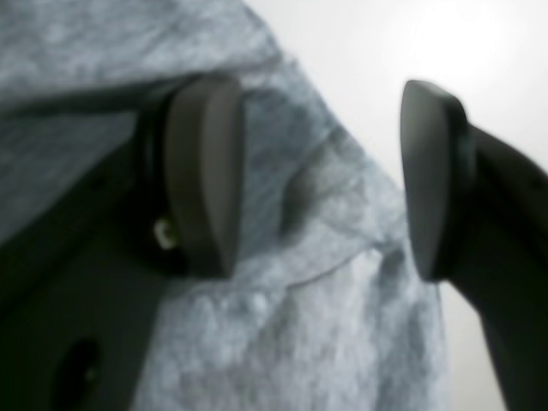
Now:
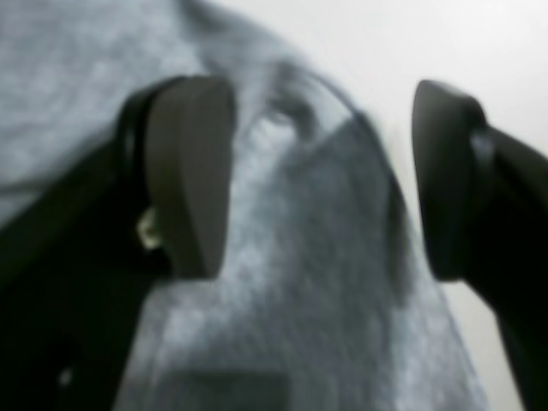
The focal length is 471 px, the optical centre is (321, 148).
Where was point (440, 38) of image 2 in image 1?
hidden
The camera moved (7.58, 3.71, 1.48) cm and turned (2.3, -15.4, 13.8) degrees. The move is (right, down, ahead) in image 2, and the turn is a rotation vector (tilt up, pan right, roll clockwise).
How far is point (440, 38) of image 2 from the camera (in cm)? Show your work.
Match in image 1: hidden, so can't triangulate
Estimated depth ≈ 12.8 cm
